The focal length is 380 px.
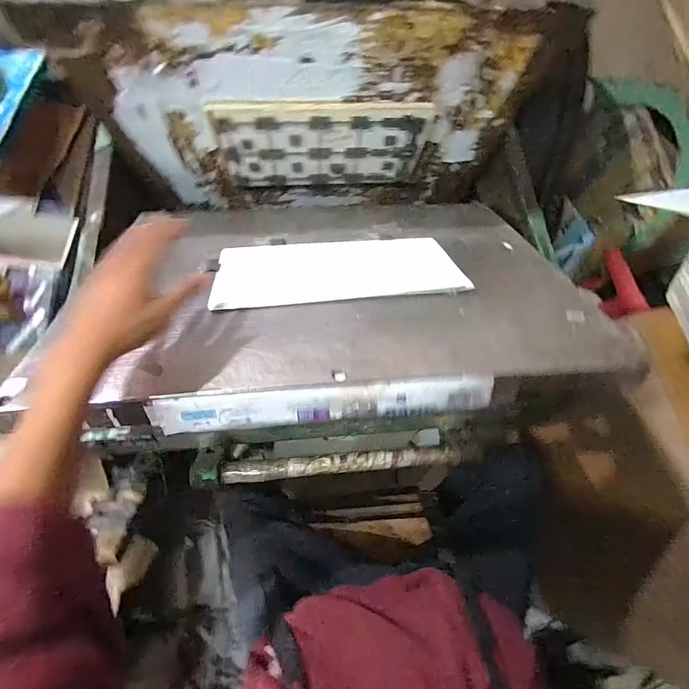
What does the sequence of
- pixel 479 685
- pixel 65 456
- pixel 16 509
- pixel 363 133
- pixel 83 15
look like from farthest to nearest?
pixel 363 133 > pixel 83 15 > pixel 479 685 > pixel 65 456 > pixel 16 509

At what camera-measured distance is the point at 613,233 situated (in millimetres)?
1140

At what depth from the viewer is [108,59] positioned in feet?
1.81

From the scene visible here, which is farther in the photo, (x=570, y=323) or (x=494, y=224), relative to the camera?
(x=494, y=224)

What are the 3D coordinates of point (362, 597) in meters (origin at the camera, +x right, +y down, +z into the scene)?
(0.020, 0.294, 0.444)

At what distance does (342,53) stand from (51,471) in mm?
642

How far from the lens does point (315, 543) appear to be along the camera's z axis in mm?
603

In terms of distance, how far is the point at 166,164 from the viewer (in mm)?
772

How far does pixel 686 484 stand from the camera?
1.981 feet

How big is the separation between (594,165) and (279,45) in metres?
1.10

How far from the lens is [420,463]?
54.9 centimetres

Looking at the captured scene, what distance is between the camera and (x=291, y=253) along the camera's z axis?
616mm

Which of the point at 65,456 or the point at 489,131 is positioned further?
the point at 489,131

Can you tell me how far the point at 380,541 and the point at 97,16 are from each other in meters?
0.85

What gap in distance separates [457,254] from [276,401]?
0.39m

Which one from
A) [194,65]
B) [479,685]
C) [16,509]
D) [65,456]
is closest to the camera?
[16,509]

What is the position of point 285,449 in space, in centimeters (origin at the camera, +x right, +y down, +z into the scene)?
(-18.4, 32.5, 118.4)

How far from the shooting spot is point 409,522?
23.81 inches

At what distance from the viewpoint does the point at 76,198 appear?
2.532 feet

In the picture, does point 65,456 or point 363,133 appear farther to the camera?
point 363,133

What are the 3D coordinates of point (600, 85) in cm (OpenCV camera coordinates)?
(76.8, -77.5, 114.2)

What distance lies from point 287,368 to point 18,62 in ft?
2.61

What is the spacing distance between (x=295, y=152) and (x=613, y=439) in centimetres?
80.3
